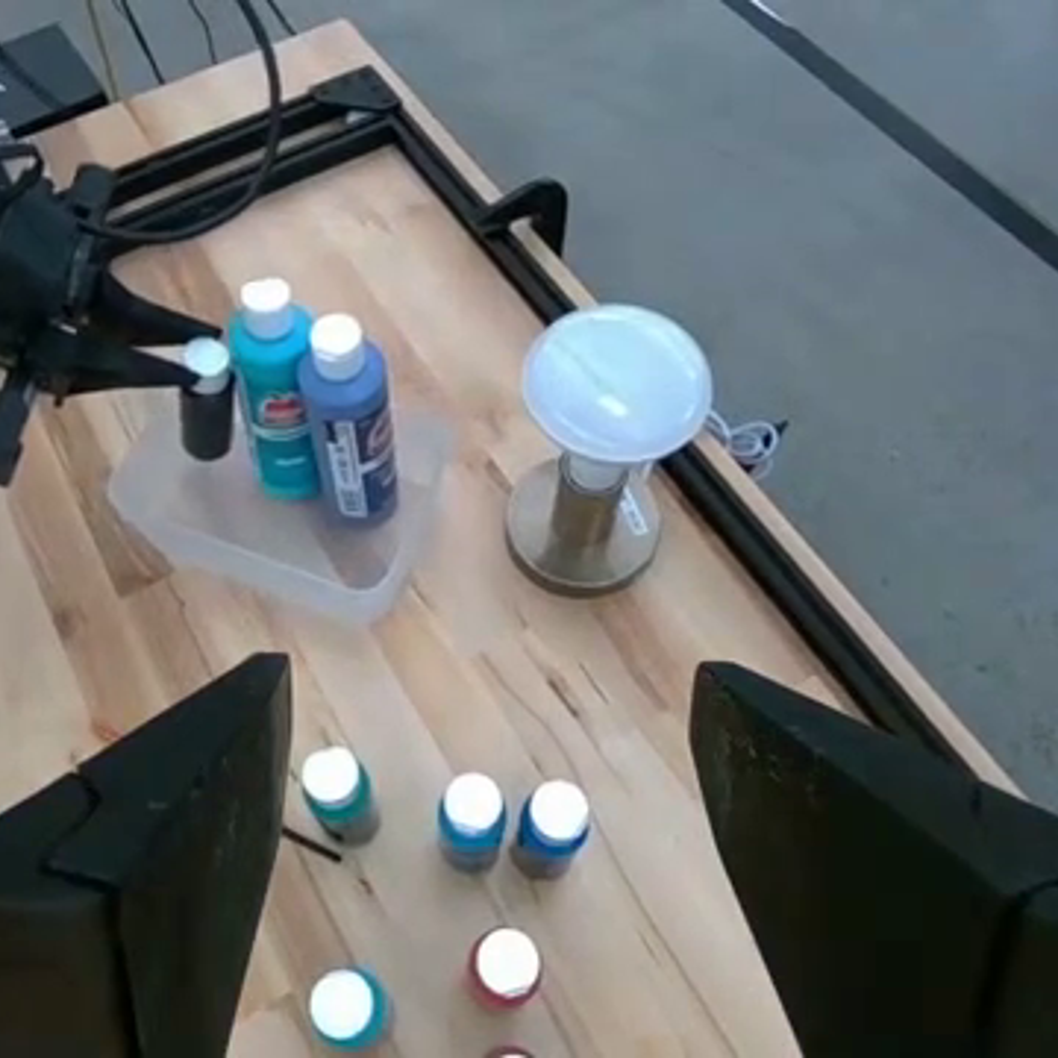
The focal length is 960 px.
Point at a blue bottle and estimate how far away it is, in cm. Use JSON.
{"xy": [342, 368], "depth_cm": 50.2}
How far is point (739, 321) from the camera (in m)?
1.82
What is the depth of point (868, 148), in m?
2.05
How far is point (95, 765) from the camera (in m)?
0.08
